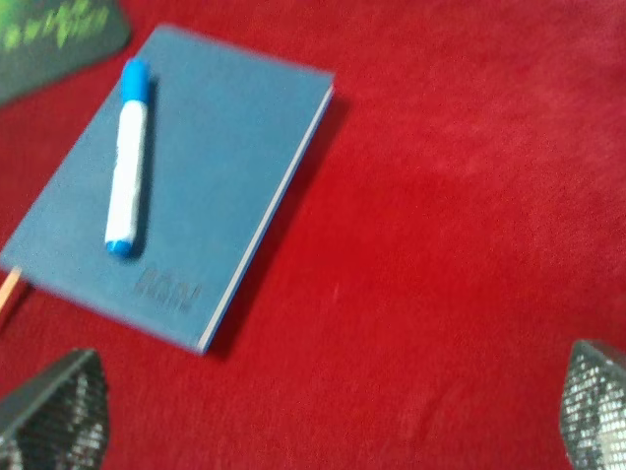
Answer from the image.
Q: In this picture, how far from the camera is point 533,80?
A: 45.0 centimetres
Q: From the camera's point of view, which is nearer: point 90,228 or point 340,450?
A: point 340,450
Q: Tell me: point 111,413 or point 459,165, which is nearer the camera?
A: point 111,413
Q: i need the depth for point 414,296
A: 38.4 centimetres
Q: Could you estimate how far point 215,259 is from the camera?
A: 38.5 centimetres
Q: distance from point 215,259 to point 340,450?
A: 13.9 centimetres
